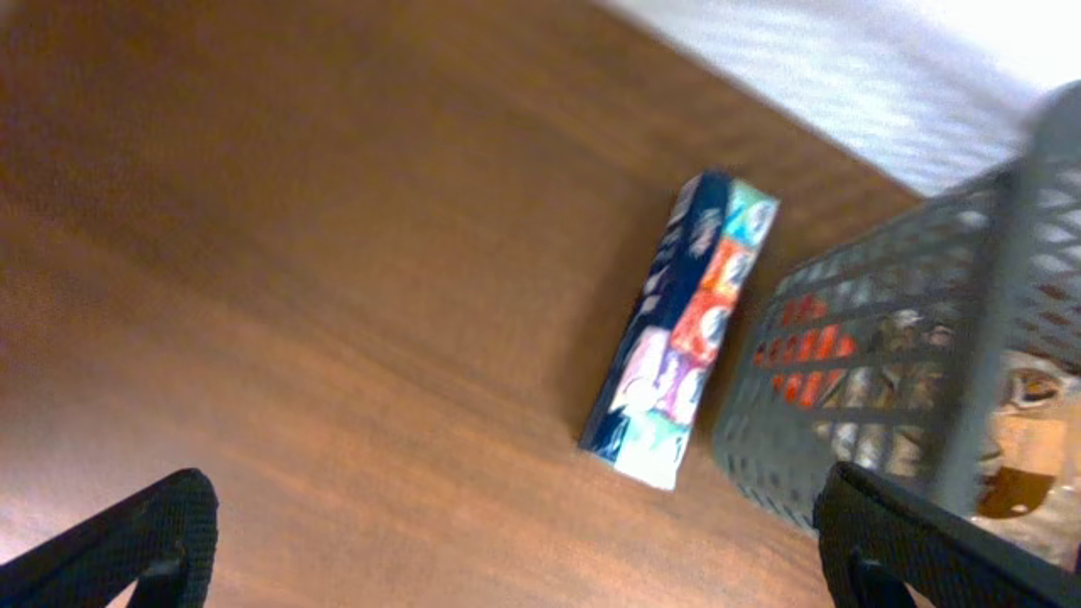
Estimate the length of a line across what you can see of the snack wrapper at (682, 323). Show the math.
Actual size ≈ 26.6 cm
Opposite edges: (623, 472), (740, 180)
Size in pixels = √((740 - 623)² + (472 - 180)²) = 315 px
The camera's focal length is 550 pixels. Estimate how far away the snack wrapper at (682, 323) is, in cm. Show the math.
Depth = focal length · actual size / size in pixels = 550 · 26.6 / 315 = 46.4 cm
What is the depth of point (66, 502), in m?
0.382
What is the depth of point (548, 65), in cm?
51.5
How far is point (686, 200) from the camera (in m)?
0.491
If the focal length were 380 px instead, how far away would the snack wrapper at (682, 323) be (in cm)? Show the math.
Depth = focal length · actual size / size in pixels = 380 · 26.6 / 315 = 32.1 cm
